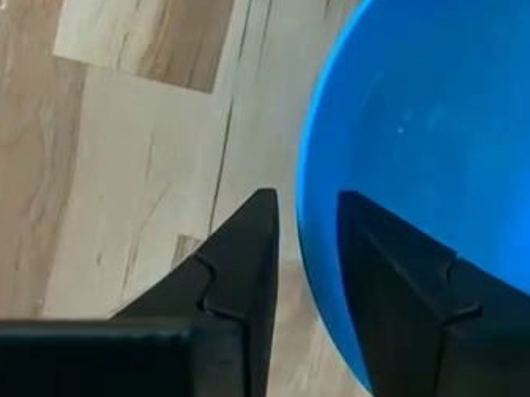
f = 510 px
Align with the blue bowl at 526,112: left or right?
Right.

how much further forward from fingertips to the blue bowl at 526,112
0.040 m.

